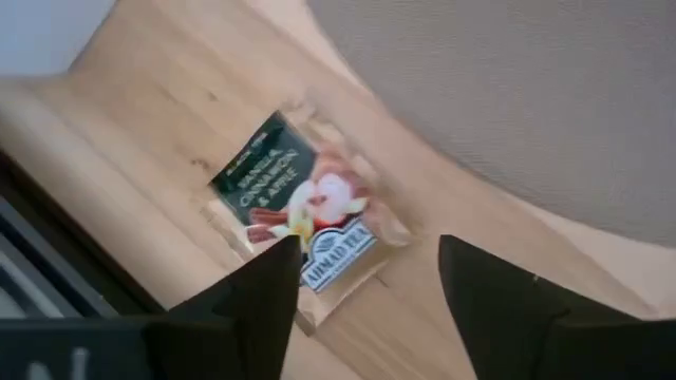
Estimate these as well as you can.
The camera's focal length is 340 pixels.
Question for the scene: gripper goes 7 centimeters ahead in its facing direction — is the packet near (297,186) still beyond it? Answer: No.
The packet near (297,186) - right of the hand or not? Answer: No.
